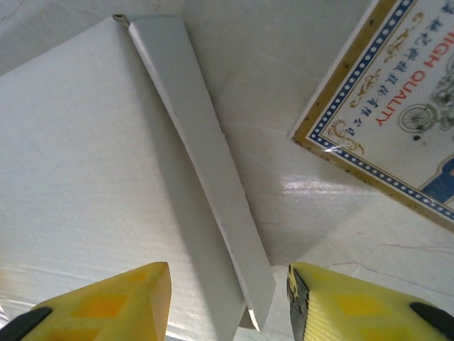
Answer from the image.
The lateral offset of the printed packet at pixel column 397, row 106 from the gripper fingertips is 1.6 in right.
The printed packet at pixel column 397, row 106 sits 2.7 in from the camera.
